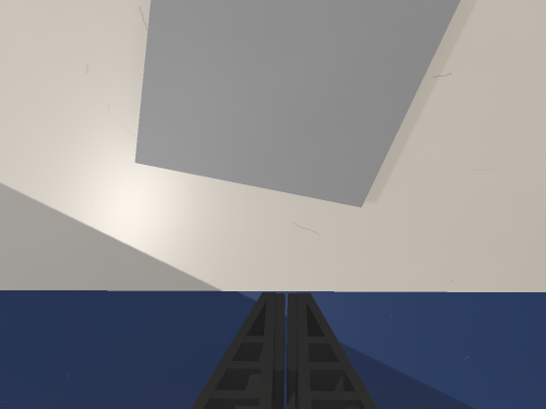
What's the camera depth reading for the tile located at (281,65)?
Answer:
~22.7 centimeters
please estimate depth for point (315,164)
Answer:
~26.1 centimeters
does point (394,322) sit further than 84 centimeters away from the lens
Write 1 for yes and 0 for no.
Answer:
0
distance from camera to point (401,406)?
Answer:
~42.4 centimeters
